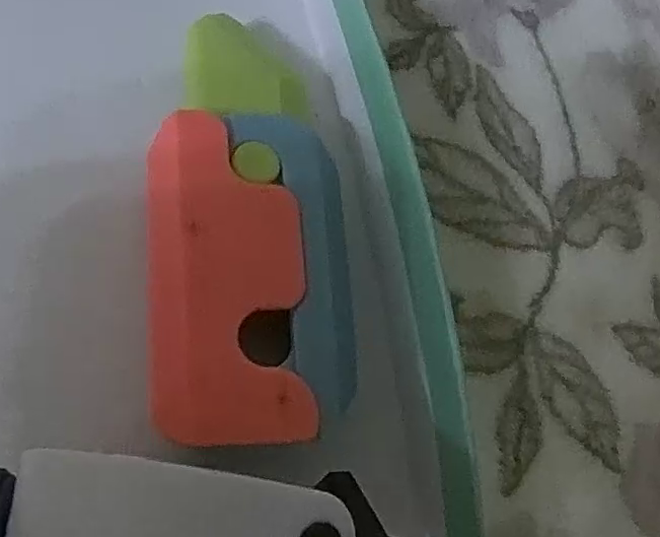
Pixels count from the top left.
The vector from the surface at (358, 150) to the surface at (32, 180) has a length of seventy-seven millimetres.
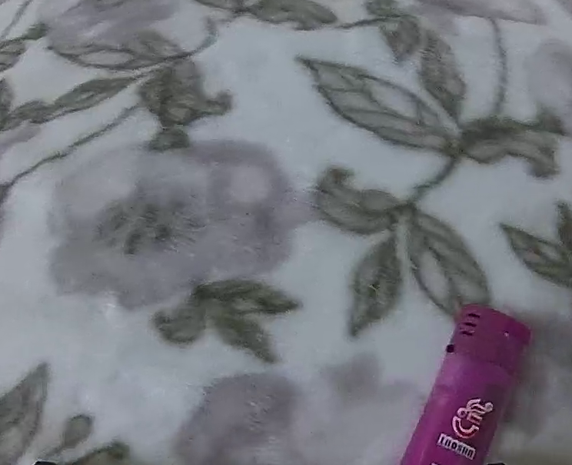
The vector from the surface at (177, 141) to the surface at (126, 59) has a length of forty-eight millimetres.
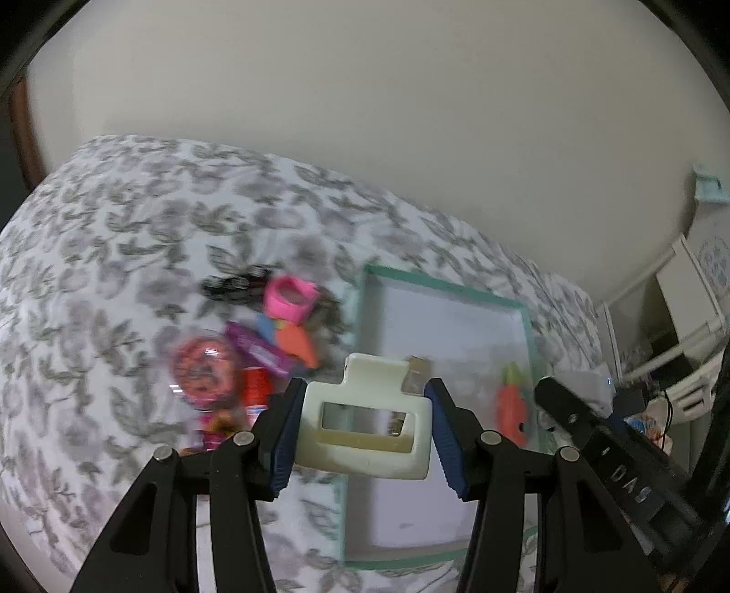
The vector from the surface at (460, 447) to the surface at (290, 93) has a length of four hundred eighty millimetres.
